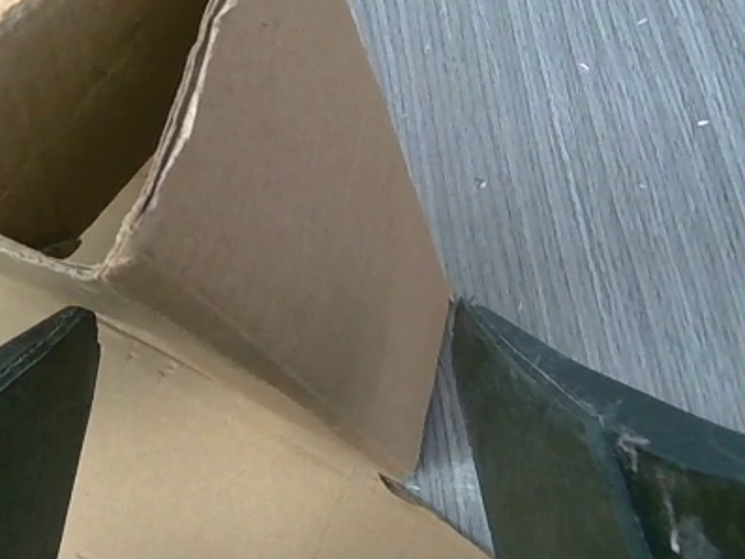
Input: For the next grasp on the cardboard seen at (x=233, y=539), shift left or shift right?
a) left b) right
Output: a
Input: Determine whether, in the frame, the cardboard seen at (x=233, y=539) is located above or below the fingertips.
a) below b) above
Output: a
